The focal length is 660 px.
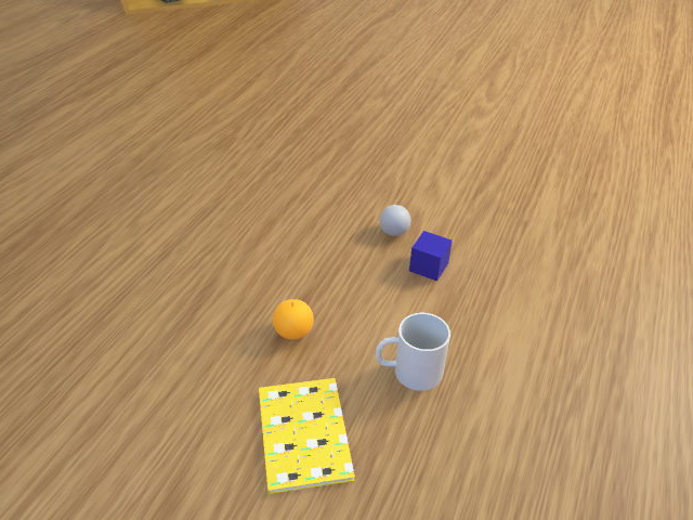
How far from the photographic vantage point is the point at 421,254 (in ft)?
4.226

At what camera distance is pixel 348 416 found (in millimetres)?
1067

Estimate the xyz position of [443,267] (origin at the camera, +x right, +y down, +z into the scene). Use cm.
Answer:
(19.5, 1.4, 131.9)

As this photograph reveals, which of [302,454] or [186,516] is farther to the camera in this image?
[302,454]

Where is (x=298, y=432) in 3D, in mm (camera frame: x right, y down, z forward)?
(-75, 269, 1030)

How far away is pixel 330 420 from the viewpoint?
3.436ft

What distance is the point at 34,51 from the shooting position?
2.046m

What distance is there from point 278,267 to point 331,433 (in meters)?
0.414

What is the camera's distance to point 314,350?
46.09 inches

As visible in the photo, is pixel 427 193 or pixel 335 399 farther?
pixel 427 193

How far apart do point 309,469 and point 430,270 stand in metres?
0.486

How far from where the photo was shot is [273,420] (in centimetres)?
104.6

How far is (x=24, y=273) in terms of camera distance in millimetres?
1305

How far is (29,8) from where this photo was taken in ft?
7.546

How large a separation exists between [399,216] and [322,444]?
1.760 feet

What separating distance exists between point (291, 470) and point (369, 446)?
0.418 ft
